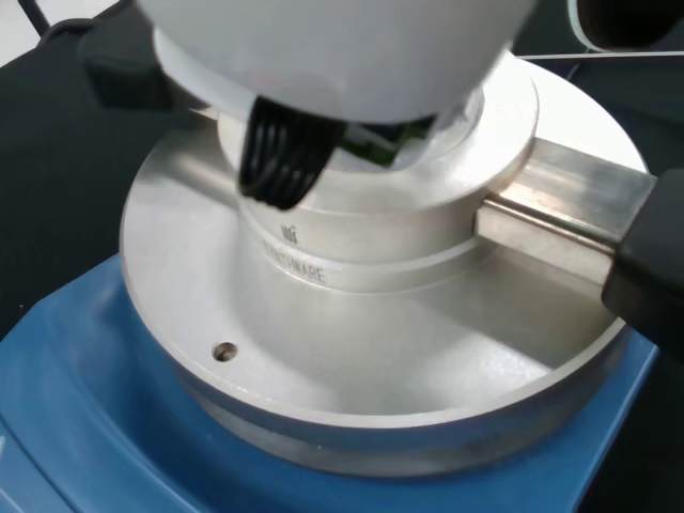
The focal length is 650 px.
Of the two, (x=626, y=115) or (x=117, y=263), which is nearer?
(x=117, y=263)

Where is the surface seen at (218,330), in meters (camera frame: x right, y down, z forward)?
(-0.029, 0.017, 0.152)

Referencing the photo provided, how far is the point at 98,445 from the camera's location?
17.0 cm

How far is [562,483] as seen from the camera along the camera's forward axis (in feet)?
0.521

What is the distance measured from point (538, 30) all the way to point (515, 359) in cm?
30.1

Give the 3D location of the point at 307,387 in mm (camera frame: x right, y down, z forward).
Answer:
(-8, 28, 141)

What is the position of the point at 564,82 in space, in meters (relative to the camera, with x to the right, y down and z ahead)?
(0.066, -0.053, 0.198)

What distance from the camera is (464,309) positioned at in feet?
0.492

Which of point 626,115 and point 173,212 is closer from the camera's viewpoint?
point 173,212

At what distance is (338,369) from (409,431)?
0.020 meters

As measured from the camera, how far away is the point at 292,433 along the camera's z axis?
146 millimetres

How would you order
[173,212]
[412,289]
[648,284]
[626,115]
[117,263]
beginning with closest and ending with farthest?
[648,284], [412,289], [173,212], [117,263], [626,115]

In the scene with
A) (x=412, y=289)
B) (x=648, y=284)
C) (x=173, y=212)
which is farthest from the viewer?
(x=173, y=212)

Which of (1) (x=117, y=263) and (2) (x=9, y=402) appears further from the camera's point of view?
(1) (x=117, y=263)

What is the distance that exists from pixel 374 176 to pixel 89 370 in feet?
0.333

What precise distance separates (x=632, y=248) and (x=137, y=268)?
0.115 metres

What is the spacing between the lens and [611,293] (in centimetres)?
13.1

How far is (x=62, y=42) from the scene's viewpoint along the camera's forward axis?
42.9 centimetres

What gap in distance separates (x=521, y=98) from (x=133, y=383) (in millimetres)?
126

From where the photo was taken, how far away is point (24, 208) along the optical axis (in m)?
0.327

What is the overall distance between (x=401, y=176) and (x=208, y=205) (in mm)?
63

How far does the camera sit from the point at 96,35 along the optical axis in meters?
0.194

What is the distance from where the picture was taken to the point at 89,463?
16.9 cm
